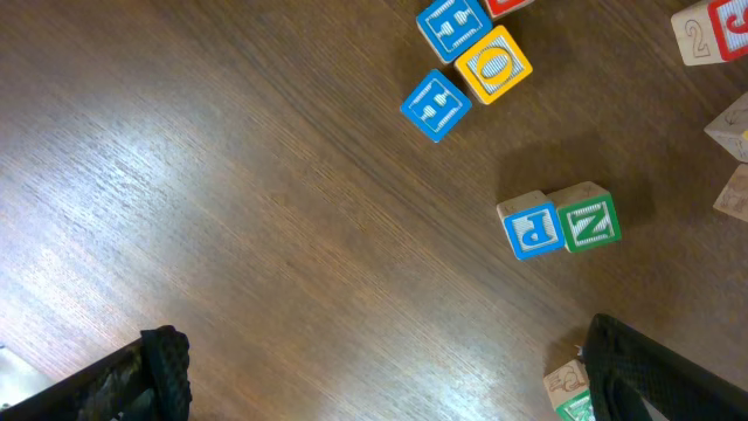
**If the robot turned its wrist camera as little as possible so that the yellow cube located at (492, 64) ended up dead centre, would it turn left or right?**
Right.

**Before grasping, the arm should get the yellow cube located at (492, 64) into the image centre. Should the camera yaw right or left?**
Right.

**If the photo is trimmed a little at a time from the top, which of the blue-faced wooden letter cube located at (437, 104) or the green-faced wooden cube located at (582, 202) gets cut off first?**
The blue-faced wooden letter cube.

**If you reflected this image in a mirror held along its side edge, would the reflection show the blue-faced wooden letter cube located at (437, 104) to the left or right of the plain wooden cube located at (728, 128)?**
Right.

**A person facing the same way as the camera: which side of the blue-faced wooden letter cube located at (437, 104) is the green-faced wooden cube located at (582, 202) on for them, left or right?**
Right.

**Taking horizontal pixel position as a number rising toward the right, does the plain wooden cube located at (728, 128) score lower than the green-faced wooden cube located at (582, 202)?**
No.

